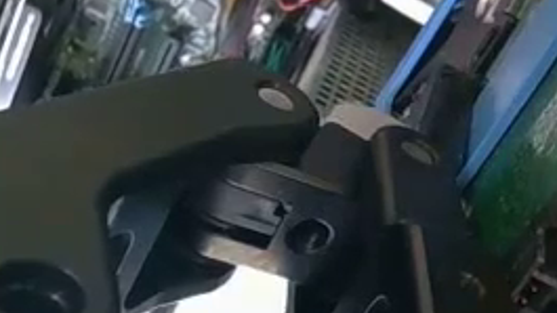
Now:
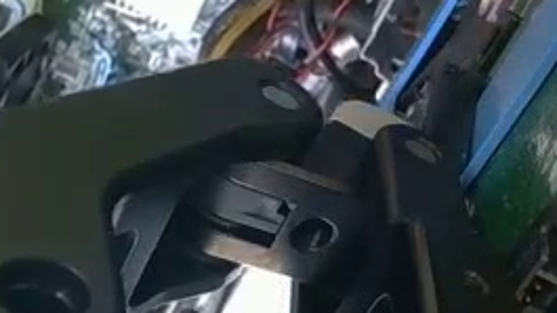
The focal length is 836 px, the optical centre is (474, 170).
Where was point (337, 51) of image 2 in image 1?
out of view
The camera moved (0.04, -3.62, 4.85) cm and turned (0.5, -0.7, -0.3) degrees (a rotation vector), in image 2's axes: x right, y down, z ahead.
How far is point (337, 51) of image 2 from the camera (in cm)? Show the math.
Same point in image 1: out of view, so can't triangulate
Depth by eye: about 31.9 cm
